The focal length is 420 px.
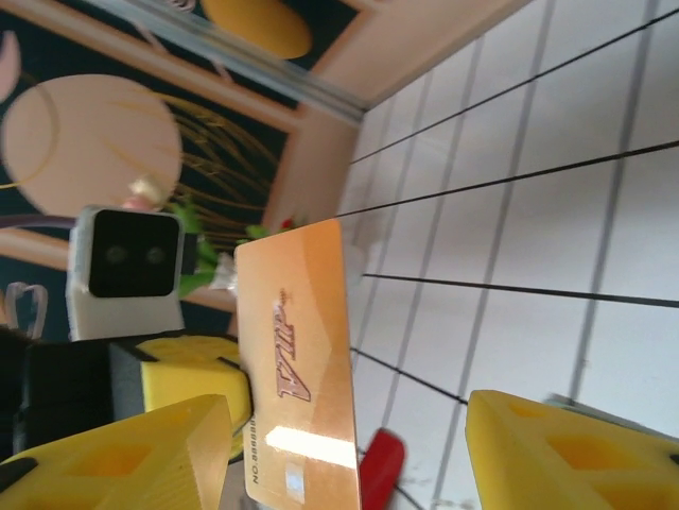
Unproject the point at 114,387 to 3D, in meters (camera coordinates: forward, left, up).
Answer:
(0.166, 0.090, -0.051)

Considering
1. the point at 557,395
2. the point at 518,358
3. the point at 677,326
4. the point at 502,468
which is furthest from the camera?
the point at 518,358

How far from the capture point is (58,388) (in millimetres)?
167

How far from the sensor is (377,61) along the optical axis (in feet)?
2.19

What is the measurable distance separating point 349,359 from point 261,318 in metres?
0.04

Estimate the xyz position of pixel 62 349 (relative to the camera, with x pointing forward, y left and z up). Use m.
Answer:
(0.171, 0.114, -0.037)

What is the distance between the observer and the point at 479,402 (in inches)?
3.34

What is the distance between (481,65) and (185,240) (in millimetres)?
410

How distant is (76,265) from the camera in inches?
7.33

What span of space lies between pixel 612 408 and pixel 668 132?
0.574ft

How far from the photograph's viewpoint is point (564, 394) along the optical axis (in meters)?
0.27

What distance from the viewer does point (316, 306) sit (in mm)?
118

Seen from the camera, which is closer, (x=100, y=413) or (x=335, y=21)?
(x=100, y=413)

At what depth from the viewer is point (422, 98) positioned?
1.901ft

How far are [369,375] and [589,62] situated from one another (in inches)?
14.80

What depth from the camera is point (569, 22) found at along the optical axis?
367 mm

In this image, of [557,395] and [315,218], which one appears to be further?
[315,218]

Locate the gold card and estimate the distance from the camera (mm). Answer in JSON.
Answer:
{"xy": [297, 361], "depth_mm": 124}
